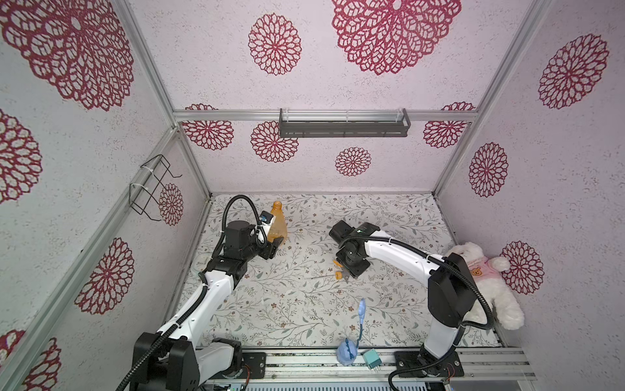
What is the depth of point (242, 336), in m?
0.814
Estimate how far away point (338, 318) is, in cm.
85.4
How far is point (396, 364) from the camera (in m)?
0.753
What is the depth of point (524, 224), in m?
0.787
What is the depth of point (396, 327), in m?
0.832
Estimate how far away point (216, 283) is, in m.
0.543
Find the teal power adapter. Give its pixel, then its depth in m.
(373, 361), 0.743 m
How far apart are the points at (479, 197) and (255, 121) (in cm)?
96.2
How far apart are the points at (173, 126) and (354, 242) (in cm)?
84.5
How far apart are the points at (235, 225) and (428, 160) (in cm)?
94.3
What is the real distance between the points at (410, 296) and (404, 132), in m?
0.613
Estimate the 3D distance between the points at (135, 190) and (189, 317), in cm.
48.6
